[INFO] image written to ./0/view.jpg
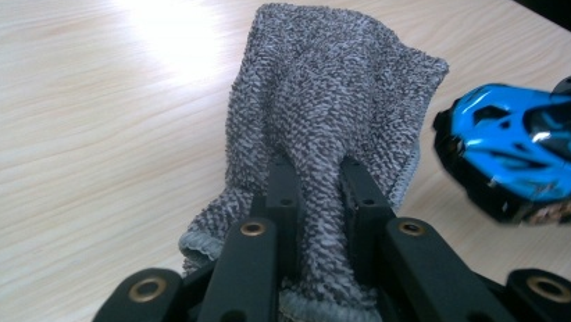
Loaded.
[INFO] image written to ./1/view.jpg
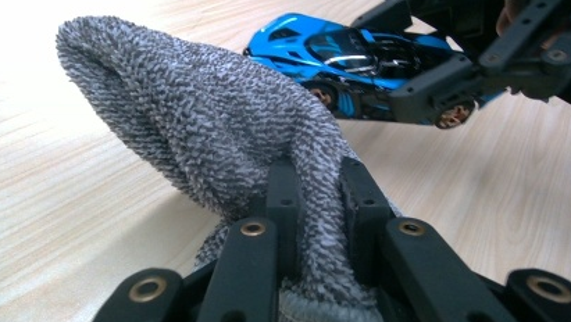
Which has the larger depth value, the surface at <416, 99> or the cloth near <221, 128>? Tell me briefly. That's the surface at <416, 99>.
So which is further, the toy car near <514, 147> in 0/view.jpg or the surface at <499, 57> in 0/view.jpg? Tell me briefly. The surface at <499, 57> in 0/view.jpg is more distant.
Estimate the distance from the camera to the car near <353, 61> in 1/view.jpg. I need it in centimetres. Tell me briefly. The depth is 15.6 centimeters.
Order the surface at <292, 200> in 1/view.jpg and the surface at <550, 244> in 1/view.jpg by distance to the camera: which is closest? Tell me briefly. The surface at <292, 200> in 1/view.jpg.
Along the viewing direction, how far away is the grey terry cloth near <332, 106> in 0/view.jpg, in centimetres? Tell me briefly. It's 10.5 centimeters away.
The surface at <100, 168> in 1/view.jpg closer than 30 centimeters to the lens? yes
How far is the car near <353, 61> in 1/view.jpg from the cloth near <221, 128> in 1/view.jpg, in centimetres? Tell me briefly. Looks like 8.9 centimeters.
